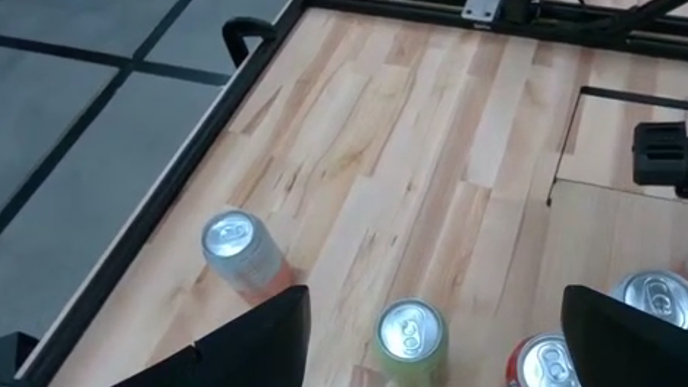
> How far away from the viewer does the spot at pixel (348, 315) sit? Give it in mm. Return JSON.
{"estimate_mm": 531}
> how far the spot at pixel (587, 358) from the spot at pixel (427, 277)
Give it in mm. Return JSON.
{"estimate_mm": 461}
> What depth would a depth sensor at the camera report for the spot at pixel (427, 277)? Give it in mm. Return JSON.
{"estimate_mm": 542}
